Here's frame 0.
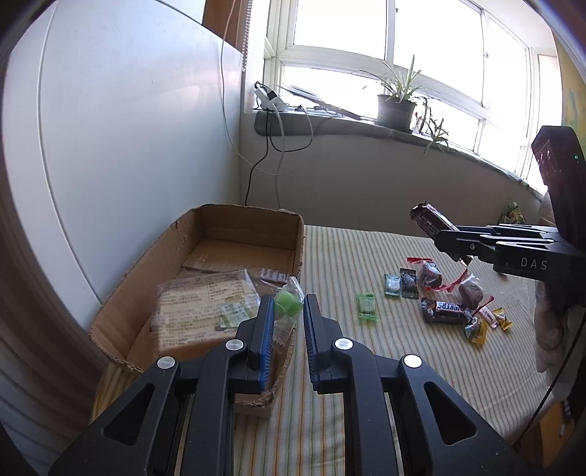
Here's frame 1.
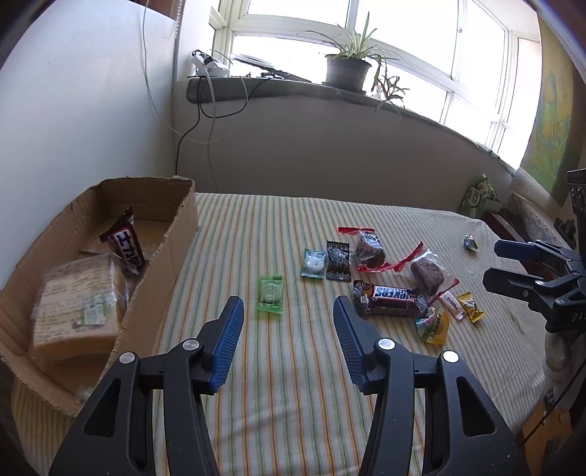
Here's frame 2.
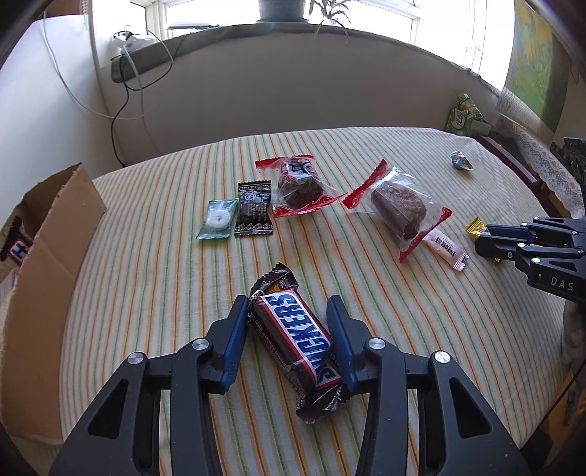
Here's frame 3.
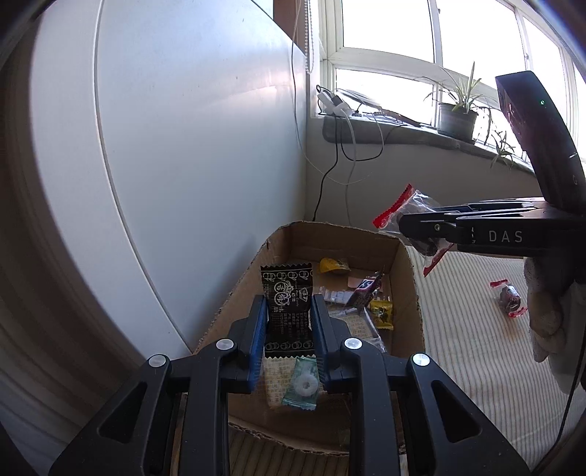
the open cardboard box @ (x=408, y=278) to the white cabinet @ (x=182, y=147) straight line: 25 cm
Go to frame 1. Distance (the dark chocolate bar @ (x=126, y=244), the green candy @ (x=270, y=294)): 14 cm
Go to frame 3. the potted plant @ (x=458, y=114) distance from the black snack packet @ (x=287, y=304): 77 cm
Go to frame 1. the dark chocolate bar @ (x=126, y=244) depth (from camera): 16 cm
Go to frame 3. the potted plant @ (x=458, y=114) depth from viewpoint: 47 cm
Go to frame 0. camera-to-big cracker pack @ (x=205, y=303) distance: 20 cm
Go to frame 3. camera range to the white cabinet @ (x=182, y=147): 14 cm
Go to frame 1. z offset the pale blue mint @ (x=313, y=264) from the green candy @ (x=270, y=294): 4 cm
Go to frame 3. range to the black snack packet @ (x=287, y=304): 12 cm
